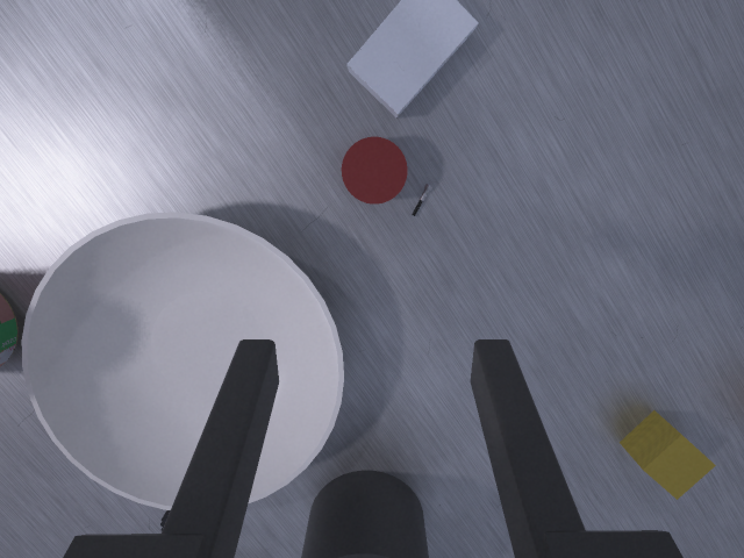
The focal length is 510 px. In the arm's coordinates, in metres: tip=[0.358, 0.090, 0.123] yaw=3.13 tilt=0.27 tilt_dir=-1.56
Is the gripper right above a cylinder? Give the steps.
Cylinder: at (374, 170)
Where the gripper would land: (377, 243)
Gap right in the picture ≈ -0.001 m
Gap up in the picture ≈ 0.045 m
Picture right, in the arm's axes = (cos(yaw), sin(yaw)) = (cos(3.13), sin(3.13)) = (-1.000, 0.012)
Picture up, in the arm's axes = (-sin(yaw), cos(yaw)) = (-0.012, -1.000)
Move = gap right × picture right + gap up × picture up = -0.001 × (-1.000, 0.012) + 0.045 × (-0.012, -1.000) = (0.000, -0.045) m
Target = tip + move = (0.358, 0.090) + (0.000, -0.045) = (0.358, 0.045) m
Length of the move = √(0.000² + (-0.045)²) = 0.045 m
Lined up (within 0.02 m)? 0.045 ≥ 0.02, so no
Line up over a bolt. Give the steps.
Bolt: at (422, 199)
Where the gripper would land: (377, 243)
Gap right in the picture ≈ 0.028 m
Gap up in the picture ≈ 0.027 m
Picture right, in the arm's axes = (cos(yaw), sin(yaw)) = (cos(3.13), sin(3.13)) = (-1.000, 0.012)
Picture up, in the arm's axes = (-sin(yaw), cos(yaw)) = (-0.012, -1.000)
Move = gap right × picture right + gap up × picture up = 0.028 × (-1.000, 0.012) + 0.027 × (-0.012, -1.000) = (-0.028, -0.027) m
Target = tip + move = (0.358, 0.090) + (-0.028, -0.027) = (0.330, 0.063) m
Length of the move = √((-0.028)² + (-0.027)²) = 0.039 m
Lined up to begin with (within 0.02 m)? 0.039 ≥ 0.02, so no
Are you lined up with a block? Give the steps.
Block: at (410, 49)
Where the gripper would land: (377, 243)
Gap right in the picture ≈ 0.018 m
Gap up in the picture ≈ 0.107 m
Picture right, in the arm's axes = (cos(yaw), sin(yaw)) = (cos(3.13), sin(3.13)) = (-1.000, 0.012)
Picture up, in the arm's axes = (-sin(yaw), cos(yaw)) = (-0.012, -1.000)
Move = gap right × picture right + gap up × picture up = 0.018 × (-1.000, 0.012) + 0.107 × (-0.012, -1.000) = (-0.019, -0.107) m
Target = tip + move = (0.358, 0.090) + (-0.019, -0.107) = (0.339, -0.017) m
Length of the move = √((-0.019)² + (-0.107)²) = 0.109 m
Lined up (within 0.02 m)? 0.109 ≥ 0.02, so no
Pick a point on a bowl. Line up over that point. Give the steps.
Bowl: at (170, 348)
Where the gripper would land: (377, 243)
Gap right in the picture ≈ -0.132 m
Gap up in the picture ≈ -0.068 m
Picture right, in the arm's axes = (cos(yaw), sin(yaw)) = (cos(3.13), sin(3.13)) = (-1.000, 0.012)
Picture up, in the arm's axes = (-sin(yaw), cos(yaw)) = (-0.012, -1.000)
Move = gap right × picture right + gap up × picture up = -0.132 × (-1.000, 0.012) + (-0.068) × (-0.012, -1.000) = (0.133, 0.066) m
Target = tip + move = (0.358, 0.090) + (0.133, 0.066) = (0.491, 0.156) m
Length of the move = √(0.133² + 0.066²) = 0.148 m
Lined up to begin with (within 0.02 m)? 0.148 ≥ 0.02, so no
